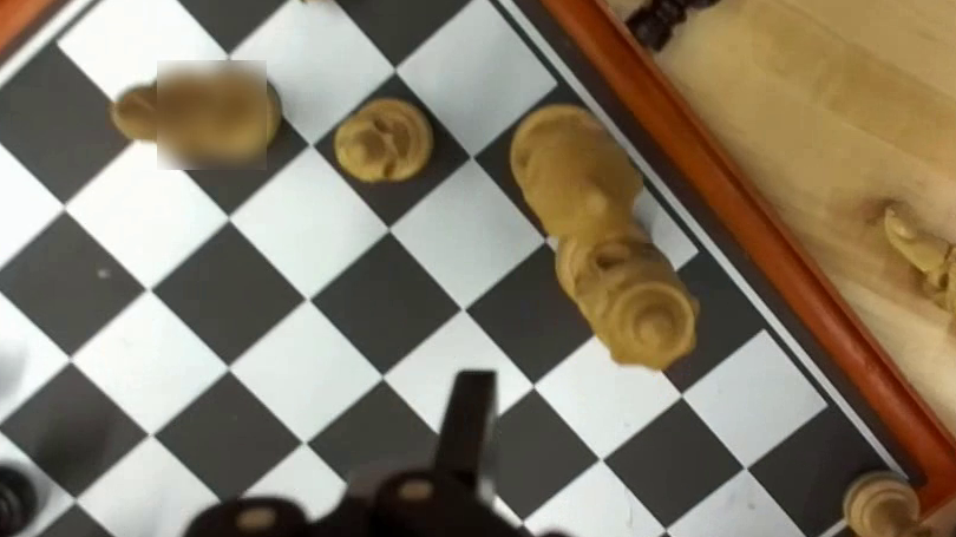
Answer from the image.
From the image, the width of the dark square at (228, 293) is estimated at 3.7 centimeters.
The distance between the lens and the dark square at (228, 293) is 31.0 centimeters.
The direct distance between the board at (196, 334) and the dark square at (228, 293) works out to 2.0 centimeters.
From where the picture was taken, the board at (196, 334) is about 31.3 centimeters away.
